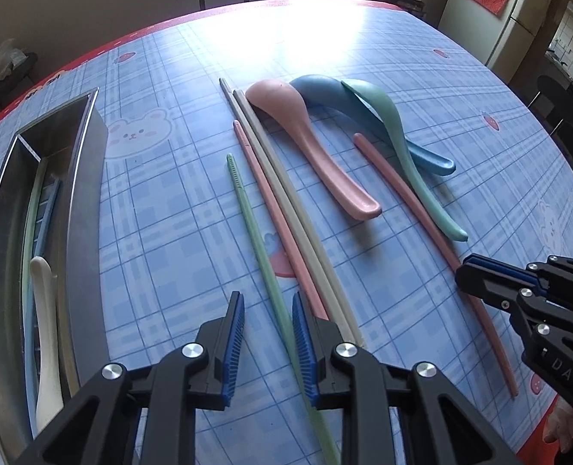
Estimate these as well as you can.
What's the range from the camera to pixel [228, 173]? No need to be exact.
I'd say 16 centimeters.
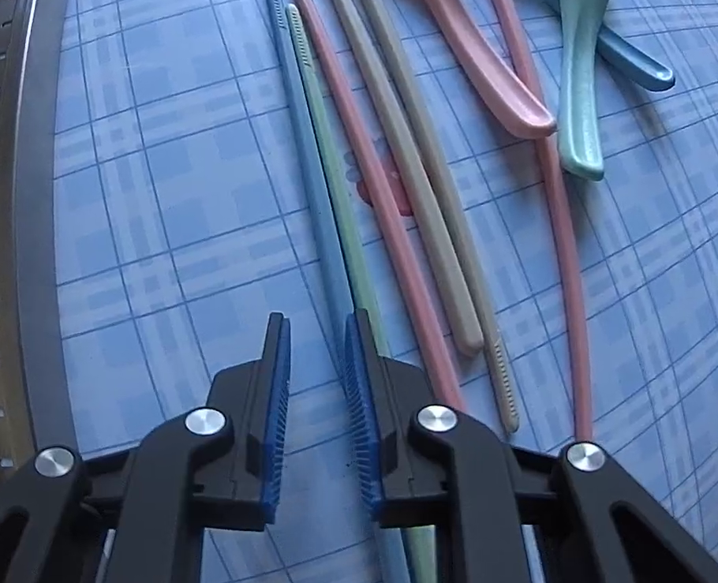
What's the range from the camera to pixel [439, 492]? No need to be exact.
I'd say 7 centimeters.
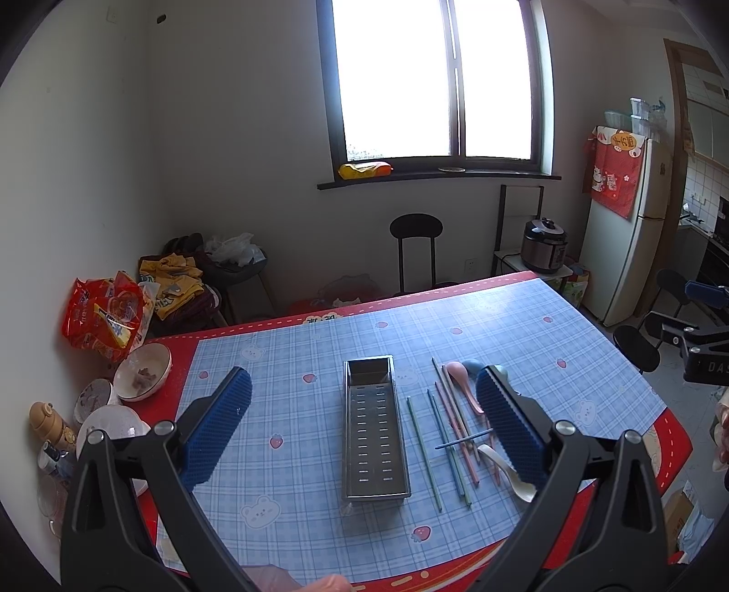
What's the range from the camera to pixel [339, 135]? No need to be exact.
I'd say 122 centimeters.
